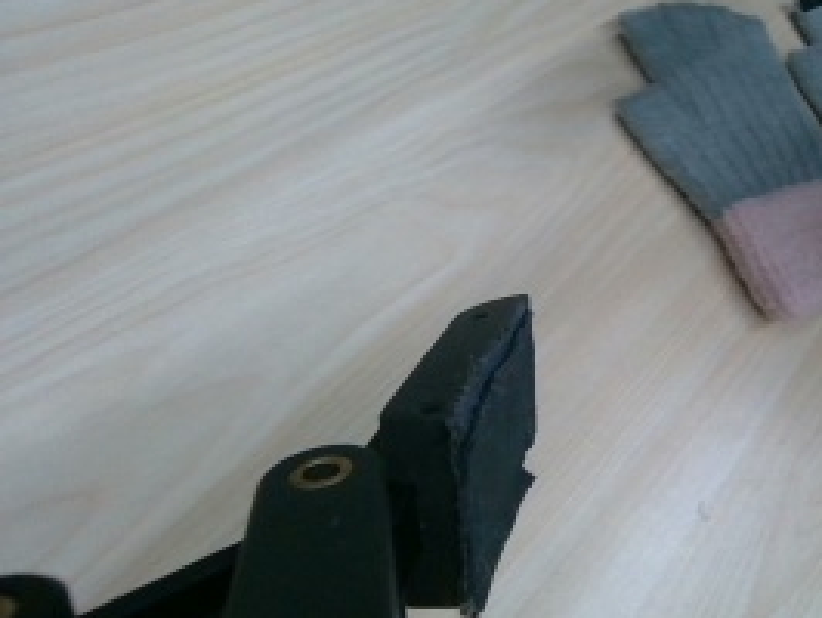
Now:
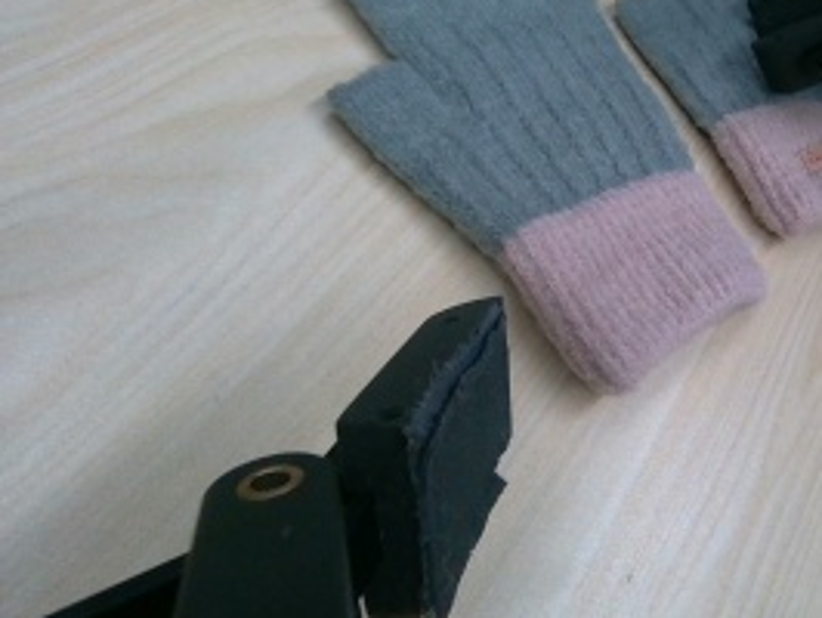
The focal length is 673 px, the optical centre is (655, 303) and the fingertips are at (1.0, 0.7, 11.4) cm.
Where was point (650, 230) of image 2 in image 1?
[812, 217]
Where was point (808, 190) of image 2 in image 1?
out of view
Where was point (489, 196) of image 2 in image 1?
[714, 180]
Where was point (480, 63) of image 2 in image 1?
[705, 90]
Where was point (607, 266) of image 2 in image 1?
[786, 236]
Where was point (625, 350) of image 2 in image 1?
[797, 292]
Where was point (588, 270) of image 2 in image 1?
[774, 237]
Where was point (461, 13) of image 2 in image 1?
[694, 54]
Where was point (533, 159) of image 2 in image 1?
[739, 159]
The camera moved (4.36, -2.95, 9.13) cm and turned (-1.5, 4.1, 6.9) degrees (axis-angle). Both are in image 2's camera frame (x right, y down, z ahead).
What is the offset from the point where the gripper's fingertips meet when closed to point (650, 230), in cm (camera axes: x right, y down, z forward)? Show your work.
In image 1: (812, 217)
Lens distortion: small
With the camera's turn undone = (812, 217) rotated by (1.5, -4.1, -6.9) degrees = (750, 185)
Shift in x = 750 - 650 = 100 px
Pixels from centre = 750 - 655 = 95 px
Depth = (focal length * move right - pixels from centre * move ahead) / shift = (673 * 4.36 - 95 * 9.13) / 100 = (2934.28 - 867.35) / 100 = 2066.93 / 100 = 20.7 cm
Right of the camera = (x - centre x) * depth / focal length = (650 - 655) * 20.7 / 673 = -0.2 cm
Down from the camera = (y - centre y) * depth / focal length = (230 - 303) * 20.7 / 673 = -2.2 cm
Offset = (right, down, depth) - fingertips = (-0.2, -2.2, 20.7) - (1.0, 0.7, 11.4) = (-1.2, -2.9, 9.3) cm
If I closed now, would that point be between the fingertips? no
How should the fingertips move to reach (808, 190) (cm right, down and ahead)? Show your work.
In image 1: out of view, so can't triangulate
Depth by eye: about 25.1 cm
Right of the camera = (x - centre x) * depth / focal length = (808 - 655) * 25.1 / 673 = 5.7 cm
Down from the camera = (y - centre y) * depth / focal length = (190 - 303) * 25.1 / 673 = -4.2 cm
Offset = (right, down, depth) - fingertips = (5.7, -4.2, 25.1) - (1.0, 0.7, 11.4) = (4.7, -4.9, 13.7) cm
If I closed now, would that point be between the fingertips? no
